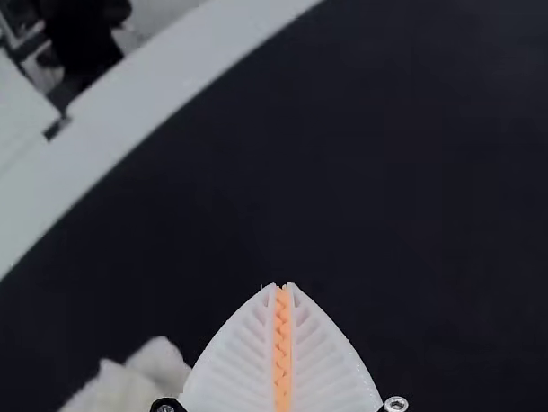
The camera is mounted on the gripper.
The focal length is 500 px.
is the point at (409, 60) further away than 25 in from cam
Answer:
No.
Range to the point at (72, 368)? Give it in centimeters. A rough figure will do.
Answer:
The camera is 33 cm from the point at (72, 368).
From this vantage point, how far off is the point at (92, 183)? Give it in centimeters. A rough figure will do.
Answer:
Looks like 46 cm.
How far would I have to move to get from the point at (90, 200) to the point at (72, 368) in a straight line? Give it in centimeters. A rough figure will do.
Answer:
About 18 cm apart.
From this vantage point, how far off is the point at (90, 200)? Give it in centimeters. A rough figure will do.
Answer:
The camera is 45 cm from the point at (90, 200).
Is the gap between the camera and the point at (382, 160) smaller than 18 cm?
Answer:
No.
